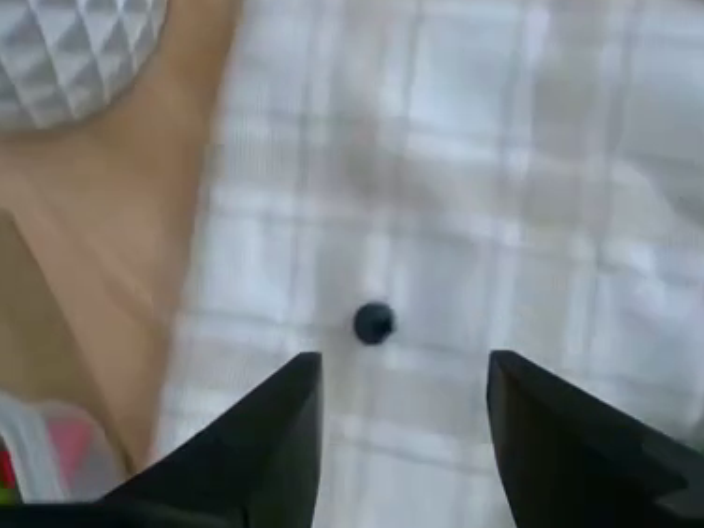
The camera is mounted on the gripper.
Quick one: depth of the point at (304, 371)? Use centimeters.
9.5 centimeters
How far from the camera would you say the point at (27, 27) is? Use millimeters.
195 millimeters
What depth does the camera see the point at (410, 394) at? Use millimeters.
220 millimeters
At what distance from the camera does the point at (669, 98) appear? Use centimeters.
20.5 centimeters
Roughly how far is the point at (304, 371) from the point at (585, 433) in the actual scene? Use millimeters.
43 millimeters
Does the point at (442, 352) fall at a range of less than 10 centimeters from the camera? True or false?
false
